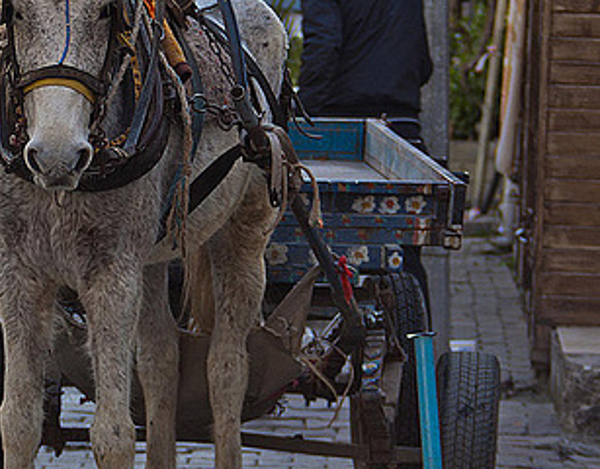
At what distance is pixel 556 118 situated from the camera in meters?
14.5

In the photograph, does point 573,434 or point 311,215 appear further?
point 573,434

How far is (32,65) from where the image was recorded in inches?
317

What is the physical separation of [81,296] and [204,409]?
1695 mm

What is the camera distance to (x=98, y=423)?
8673 millimetres

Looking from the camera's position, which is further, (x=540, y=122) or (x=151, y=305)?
(x=540, y=122)

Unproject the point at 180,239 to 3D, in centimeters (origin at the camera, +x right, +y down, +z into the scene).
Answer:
(-33, 1, 903)

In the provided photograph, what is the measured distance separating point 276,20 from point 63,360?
1.46 meters

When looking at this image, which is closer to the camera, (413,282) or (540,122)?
(413,282)

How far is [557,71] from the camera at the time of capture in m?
14.5

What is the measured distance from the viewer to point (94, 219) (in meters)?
8.45

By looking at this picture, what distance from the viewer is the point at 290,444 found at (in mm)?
10240

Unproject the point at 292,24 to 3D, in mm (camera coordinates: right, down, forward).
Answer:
(-54, -1443, 22637)

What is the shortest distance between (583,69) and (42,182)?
22.9 ft

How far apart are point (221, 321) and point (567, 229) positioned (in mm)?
4798

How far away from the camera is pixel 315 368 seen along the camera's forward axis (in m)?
10.3

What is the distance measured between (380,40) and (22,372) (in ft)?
18.6

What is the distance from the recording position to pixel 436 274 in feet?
44.5

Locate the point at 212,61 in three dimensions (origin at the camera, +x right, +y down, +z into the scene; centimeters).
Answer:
(-26, -50, 959)

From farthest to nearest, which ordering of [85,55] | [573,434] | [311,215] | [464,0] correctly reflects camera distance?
[464,0], [573,434], [311,215], [85,55]

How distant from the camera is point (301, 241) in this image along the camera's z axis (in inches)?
419

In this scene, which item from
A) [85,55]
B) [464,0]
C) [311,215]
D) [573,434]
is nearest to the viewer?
[85,55]

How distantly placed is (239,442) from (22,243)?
1678 millimetres
